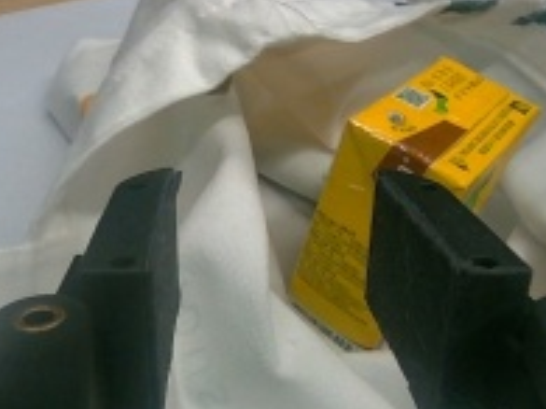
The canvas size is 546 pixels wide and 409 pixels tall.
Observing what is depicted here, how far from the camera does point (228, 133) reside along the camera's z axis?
20.0 centimetres

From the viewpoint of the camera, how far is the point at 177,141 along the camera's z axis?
0.206 meters

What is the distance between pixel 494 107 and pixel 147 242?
15.7cm

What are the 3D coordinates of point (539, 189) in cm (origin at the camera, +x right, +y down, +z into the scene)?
(12.1, -0.7, 28.6)

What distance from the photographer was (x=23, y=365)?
6.3 cm

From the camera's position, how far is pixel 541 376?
70mm

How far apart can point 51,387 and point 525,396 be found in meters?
0.056

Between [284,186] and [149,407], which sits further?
[284,186]

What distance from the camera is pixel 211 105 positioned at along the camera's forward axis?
0.672ft

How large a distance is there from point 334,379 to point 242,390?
2.5 cm

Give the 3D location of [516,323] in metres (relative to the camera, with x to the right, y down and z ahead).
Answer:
(0.031, 0.015, 0.079)

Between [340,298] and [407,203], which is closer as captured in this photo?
[407,203]

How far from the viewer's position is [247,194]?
0.604ft

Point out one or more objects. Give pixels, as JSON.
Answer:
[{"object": "carton", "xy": [418, 166]}]

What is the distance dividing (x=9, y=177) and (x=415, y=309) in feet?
0.837

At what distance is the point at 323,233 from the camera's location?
0.695 ft

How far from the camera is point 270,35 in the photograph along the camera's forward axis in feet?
0.679

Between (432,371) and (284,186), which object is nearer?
(432,371)
